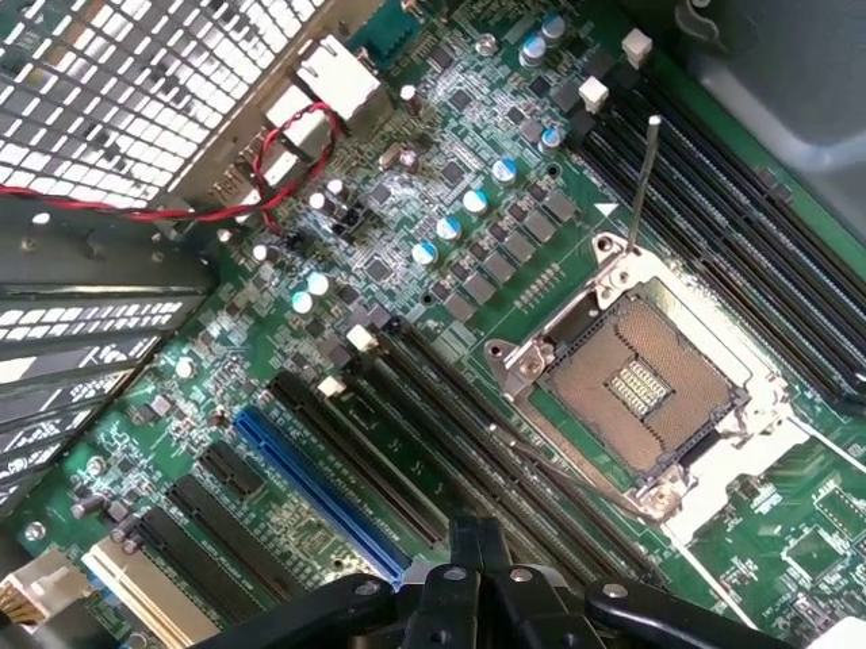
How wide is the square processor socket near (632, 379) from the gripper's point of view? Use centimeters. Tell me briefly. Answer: In reality, the square processor socket near (632, 379) is 5.8 centimeters wide.
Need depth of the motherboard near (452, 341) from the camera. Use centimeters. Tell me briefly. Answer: The motherboard near (452, 341) appears at a camera distance of 20.6 centimeters.
